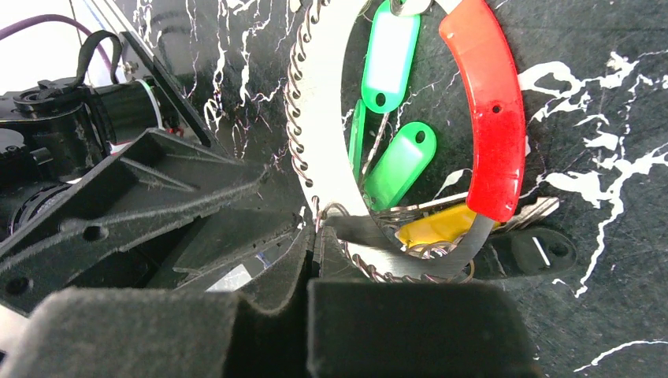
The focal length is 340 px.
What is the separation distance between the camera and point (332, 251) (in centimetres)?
10.8

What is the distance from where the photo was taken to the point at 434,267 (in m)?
0.143

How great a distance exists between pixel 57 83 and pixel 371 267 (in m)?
0.346

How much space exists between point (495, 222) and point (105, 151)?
365 mm

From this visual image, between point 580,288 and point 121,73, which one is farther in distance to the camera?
point 121,73

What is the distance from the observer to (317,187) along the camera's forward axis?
15.2 cm

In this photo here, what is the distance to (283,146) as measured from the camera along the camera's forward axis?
245 millimetres

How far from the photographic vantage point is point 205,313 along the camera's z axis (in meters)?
0.032

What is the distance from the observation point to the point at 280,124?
23.8cm

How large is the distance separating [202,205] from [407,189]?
0.098 m

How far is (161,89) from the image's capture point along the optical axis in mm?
366

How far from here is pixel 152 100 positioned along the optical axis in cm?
36.6

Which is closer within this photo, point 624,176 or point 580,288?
point 624,176

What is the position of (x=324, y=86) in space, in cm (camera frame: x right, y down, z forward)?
(-0.5, -4.7, 15.0)

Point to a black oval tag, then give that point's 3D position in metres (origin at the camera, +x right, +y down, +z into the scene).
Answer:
(543, 251), at (0.085, 0.024, 0.137)

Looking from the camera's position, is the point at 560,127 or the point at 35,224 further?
the point at 35,224

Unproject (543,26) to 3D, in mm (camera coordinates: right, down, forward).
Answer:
(69, -55, 111)

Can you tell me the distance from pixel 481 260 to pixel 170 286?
15.7cm

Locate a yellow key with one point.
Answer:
[437, 225]
